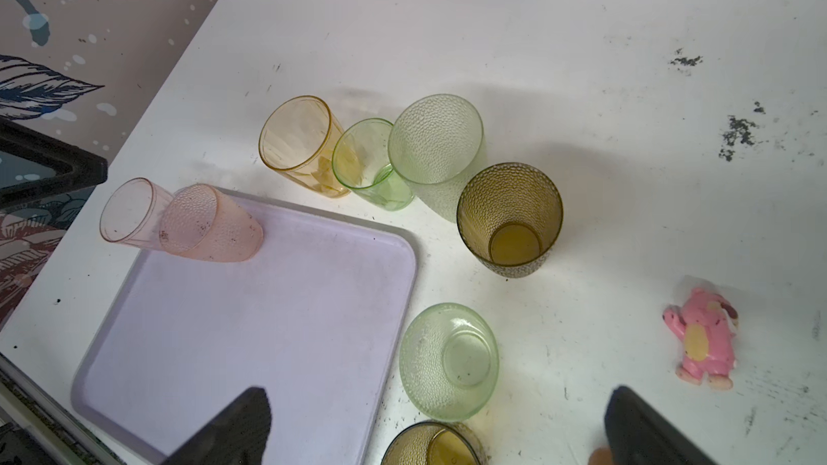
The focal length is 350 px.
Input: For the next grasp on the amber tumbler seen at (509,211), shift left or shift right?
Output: Right
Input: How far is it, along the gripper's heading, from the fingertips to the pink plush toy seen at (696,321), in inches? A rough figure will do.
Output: 5 inches
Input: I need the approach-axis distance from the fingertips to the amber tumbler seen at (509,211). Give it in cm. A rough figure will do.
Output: 23 centimeters
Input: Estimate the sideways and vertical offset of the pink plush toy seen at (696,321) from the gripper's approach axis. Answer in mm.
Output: 197 millimeters to the right, then 102 millimeters down
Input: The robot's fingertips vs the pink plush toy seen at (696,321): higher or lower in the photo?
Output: Lower
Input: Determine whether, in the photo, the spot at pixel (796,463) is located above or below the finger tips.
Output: Below
